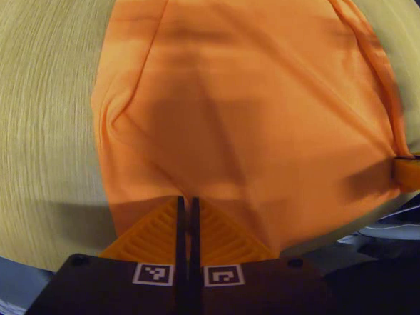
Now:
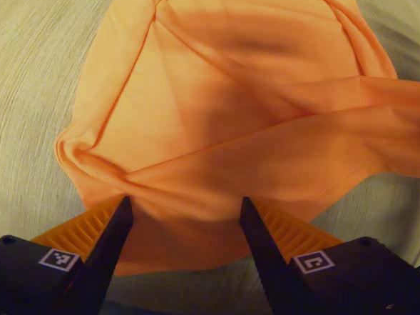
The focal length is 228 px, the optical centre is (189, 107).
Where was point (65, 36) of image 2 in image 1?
[91, 10]
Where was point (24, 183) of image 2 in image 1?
[96, 167]
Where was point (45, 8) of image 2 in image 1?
out of view
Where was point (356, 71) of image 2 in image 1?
[338, 17]
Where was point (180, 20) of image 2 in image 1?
out of view
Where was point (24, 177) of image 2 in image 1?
[94, 160]
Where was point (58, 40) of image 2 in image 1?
[83, 15]
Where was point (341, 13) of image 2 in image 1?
out of view
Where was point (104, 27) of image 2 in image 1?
out of view
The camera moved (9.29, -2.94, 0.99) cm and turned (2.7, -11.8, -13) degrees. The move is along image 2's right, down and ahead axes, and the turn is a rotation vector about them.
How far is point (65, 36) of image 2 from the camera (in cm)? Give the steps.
Same point in image 1: (91, 10)
Lens distortion: too large to triangulate
Estimated depth ≈ 19.1 cm
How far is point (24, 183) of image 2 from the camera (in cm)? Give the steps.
Same point in image 1: (96, 167)
Lens distortion: too large to triangulate
Estimated depth ≈ 14.4 cm
